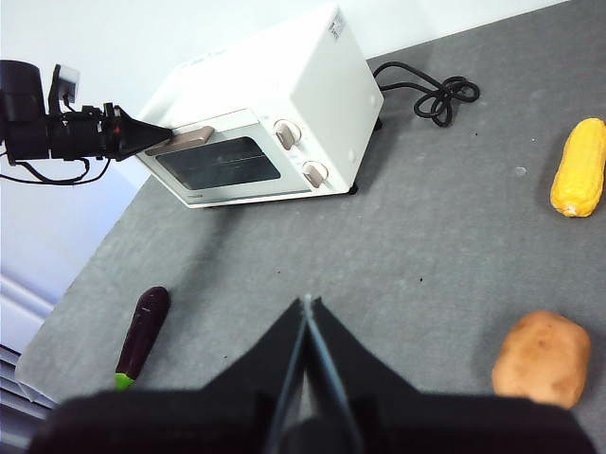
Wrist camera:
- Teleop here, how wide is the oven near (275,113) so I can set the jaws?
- 10.6 inches wide.
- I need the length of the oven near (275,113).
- It measures roughly 16.4 inches.
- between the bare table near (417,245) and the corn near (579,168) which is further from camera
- I think the bare table.
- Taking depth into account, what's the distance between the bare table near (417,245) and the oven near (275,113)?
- ~9.4 inches
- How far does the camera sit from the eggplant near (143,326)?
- It's about 25.7 inches away.
